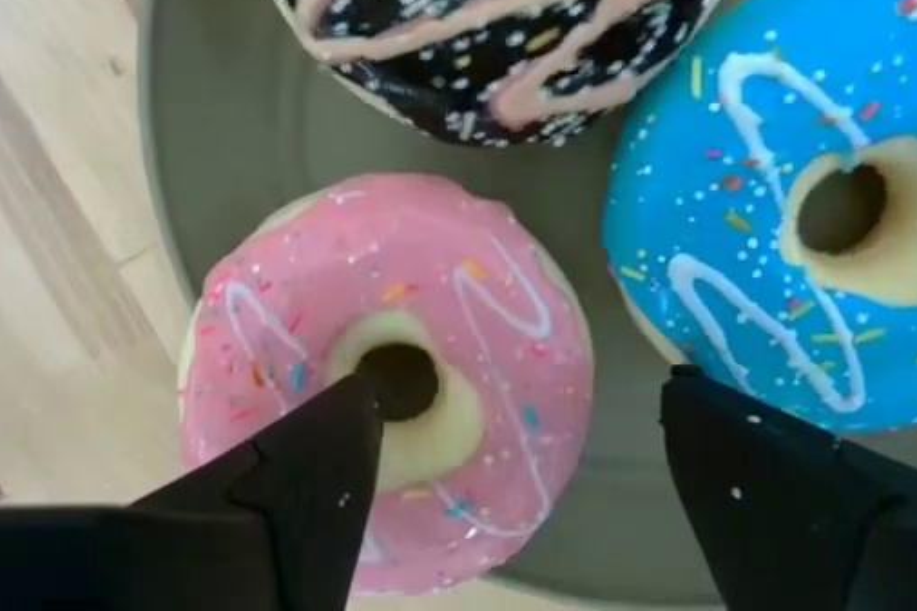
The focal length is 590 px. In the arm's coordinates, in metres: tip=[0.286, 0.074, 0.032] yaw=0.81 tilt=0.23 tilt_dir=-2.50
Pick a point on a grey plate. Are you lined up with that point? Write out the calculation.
Grey plate: at (218, 122)
Spot straight below the gripper: (524, 379)
Offset right in the image ≈ -0.077 m
Offset up in the image ≈ 0.046 m
Image right, in the arm's axes = (cos(yaw), sin(yaw)) = (cos(0.81), sin(0.81)) = (0.689, 0.724)
Image up, in the arm's axes = (-sin(yaw), cos(yaw)) = (-0.724, 0.689)
Move = offset right * image right + offset up * image up = -0.077 * (0.689, 0.724) + 0.046 * (-0.724, 0.689) = (-0.086, -0.024) m
New position = tip + move = (0.286, 0.074) + (-0.086, -0.024) = (0.200, 0.050) m
Distance to move = sqrt((-0.086)^2 + (-0.024)^2) = 0.089 m
Lined up (within 0.02 m)? 0.089 >= 0.02, so no
